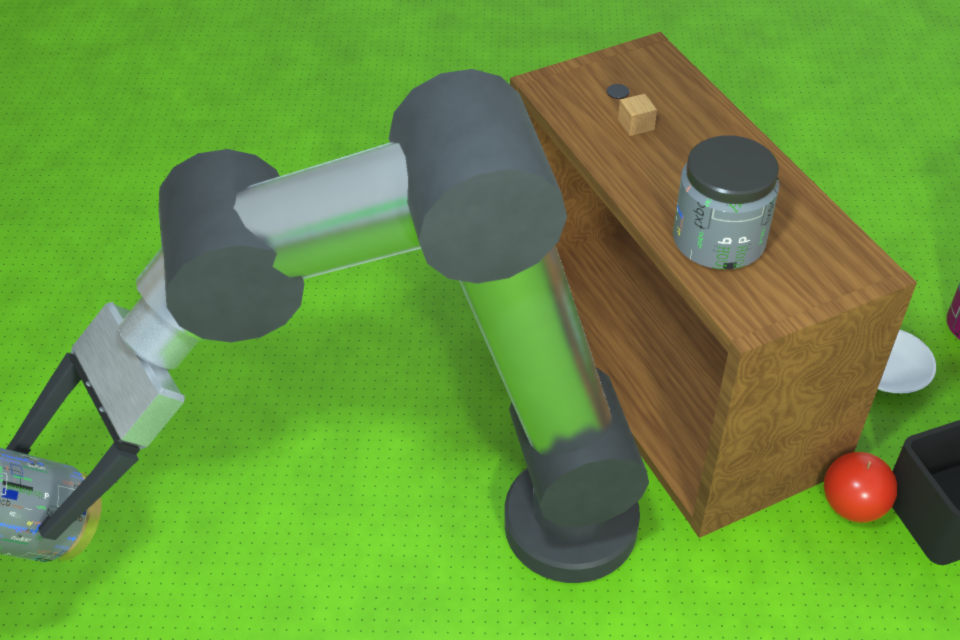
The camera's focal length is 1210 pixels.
### Given the jar @ (37, 500) and the coin @ (618, 91), return the one closer to the camera.
The jar.

### Determine the distance from the coin @ (618, 91) to pixel (958, 500).
About 1.9 ft.

### Pick the nearer of the block @ (637, 114) and pixel (148, 227).
The block @ (637, 114).

### What is the true 3D distance from the jar @ (37, 500) to the block @ (637, 114)?
About 2.2 ft.

